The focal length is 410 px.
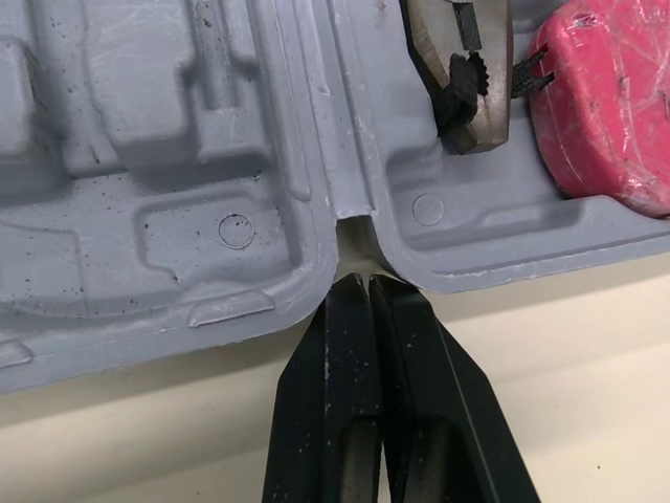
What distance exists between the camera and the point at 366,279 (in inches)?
4.09

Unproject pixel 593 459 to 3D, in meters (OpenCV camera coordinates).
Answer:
(0.072, 0.057, 0.112)

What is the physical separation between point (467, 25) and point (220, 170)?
0.216ft

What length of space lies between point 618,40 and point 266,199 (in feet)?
0.302

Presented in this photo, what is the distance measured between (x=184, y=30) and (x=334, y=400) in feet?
0.249

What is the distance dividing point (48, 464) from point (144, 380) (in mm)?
26

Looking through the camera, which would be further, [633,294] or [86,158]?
[633,294]

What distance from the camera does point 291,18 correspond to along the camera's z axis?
8.3 cm

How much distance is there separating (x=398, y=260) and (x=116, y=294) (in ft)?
0.199

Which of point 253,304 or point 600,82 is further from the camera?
point 600,82

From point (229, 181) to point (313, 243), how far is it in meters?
0.029

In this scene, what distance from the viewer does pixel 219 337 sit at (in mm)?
73

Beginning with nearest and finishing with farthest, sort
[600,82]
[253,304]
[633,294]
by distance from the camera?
1. [253,304]
2. [600,82]
3. [633,294]

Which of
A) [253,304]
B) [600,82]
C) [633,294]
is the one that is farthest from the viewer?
[633,294]

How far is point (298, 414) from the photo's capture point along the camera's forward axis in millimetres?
61

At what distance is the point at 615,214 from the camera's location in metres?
0.096

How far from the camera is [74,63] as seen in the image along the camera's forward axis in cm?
8.8

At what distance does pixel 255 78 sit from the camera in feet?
0.282

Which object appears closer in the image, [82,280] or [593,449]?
[82,280]

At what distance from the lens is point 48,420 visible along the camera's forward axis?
0.090 m

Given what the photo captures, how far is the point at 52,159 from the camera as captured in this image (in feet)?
0.267

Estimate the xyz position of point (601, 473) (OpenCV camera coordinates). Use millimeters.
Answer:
(74, 60, 112)

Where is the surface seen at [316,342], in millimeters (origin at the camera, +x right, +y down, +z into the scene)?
(-3, 16, 76)
